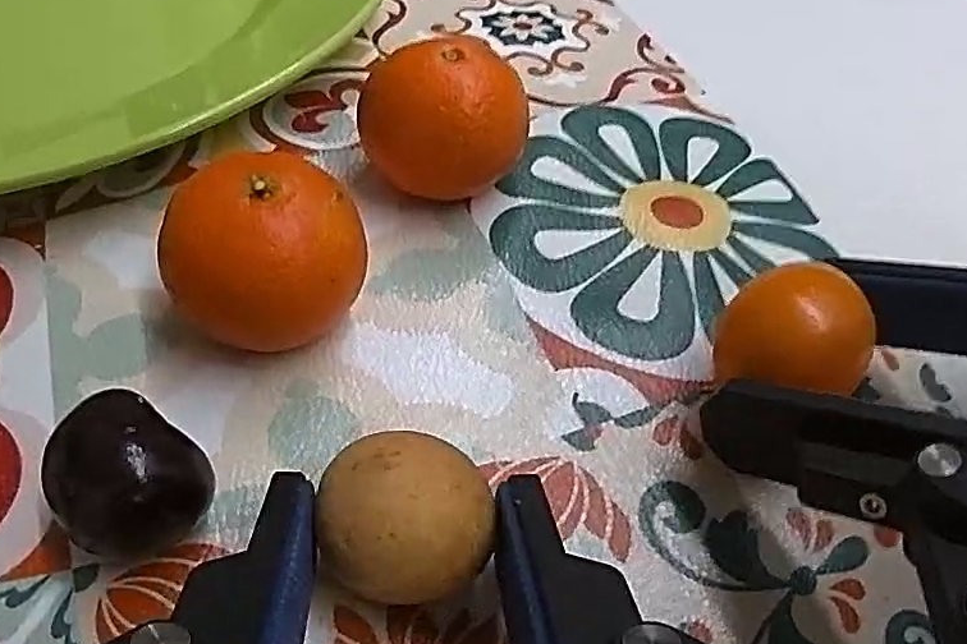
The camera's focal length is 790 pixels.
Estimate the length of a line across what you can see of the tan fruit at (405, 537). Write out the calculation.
True size ≈ 2.7 cm
Opposite edges: (405, 431), (405, 606)
Size in the image = 606 - 431 = 175 px
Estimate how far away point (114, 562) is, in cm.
12.8
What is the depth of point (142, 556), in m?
0.121
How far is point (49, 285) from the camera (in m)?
0.168
